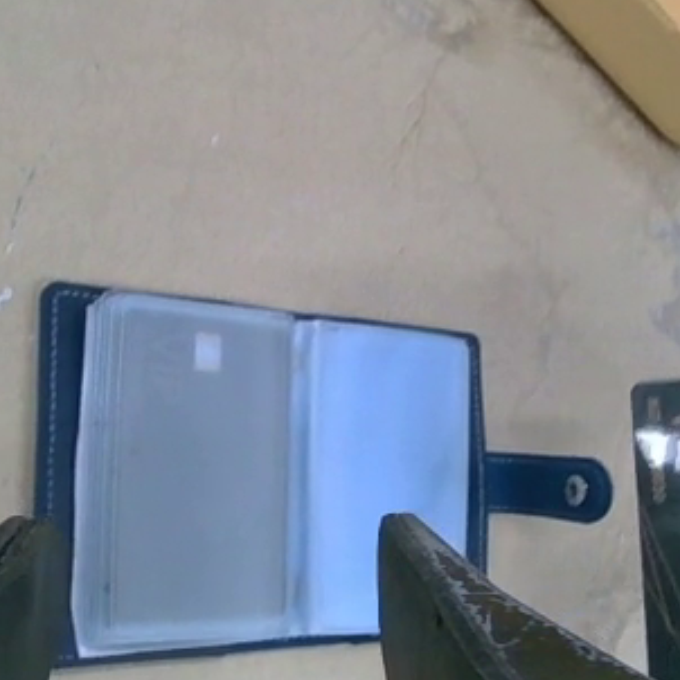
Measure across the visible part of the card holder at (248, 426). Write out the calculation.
Physical size ≈ 9.9 cm
Edge pixels: (321, 316), (321, 642)
Apparent size = 642 − 316 = 326 px
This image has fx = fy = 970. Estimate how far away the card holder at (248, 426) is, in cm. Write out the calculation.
Depth = focal length × physical size ÷ apparent size = 970 × 9.9 ÷ 326 = 29.5 cm
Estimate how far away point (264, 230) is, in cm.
30.9
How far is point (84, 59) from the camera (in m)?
0.284
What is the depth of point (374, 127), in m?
0.338
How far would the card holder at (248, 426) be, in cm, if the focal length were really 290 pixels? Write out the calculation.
Depth = focal length × physical size ÷ apparent size = 290 × 9.9 ÷ 326 = 8.8 cm
